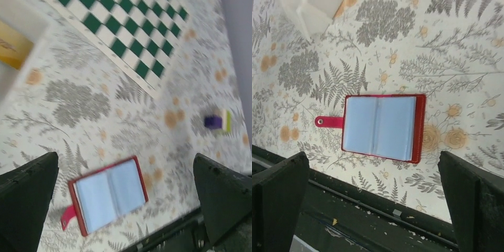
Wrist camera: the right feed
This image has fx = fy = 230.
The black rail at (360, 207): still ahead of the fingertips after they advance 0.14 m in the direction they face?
no
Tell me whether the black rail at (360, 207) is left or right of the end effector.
left
